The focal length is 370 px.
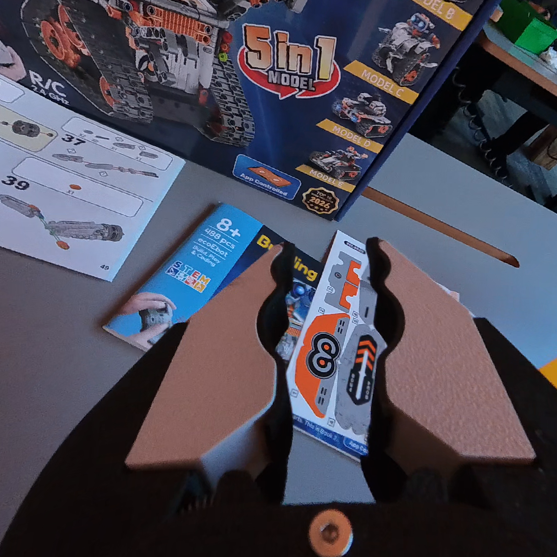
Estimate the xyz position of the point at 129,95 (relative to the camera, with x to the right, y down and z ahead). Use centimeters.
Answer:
(-9.8, -12.6, 27.3)

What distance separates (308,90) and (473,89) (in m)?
1.675

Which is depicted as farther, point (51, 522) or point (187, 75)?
point (187, 75)

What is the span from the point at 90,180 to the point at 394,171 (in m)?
0.303

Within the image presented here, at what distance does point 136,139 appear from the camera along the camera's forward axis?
11.91 inches

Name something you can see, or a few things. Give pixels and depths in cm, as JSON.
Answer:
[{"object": "open instruction manual", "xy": [16, 161], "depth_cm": 25.7}, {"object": "large dark-blue robot kit box", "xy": [230, 3], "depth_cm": 20.7}, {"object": "small blue booklet", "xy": [201, 275], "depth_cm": 24.9}, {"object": "sticker sheet", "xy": [335, 351], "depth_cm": 25.0}]

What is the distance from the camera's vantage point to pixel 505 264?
38.8cm

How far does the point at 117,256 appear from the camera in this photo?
0.798ft

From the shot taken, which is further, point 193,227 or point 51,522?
point 193,227

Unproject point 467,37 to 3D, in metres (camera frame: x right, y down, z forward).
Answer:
(0.105, -0.133, 0.187)

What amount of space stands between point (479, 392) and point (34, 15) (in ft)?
1.014

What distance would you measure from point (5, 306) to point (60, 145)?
12.4cm

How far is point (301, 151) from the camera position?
0.271 meters

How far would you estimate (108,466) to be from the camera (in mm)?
68

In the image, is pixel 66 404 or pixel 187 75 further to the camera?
pixel 187 75

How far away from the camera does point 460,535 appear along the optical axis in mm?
47

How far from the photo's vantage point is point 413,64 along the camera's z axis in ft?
0.671

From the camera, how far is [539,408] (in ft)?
0.211
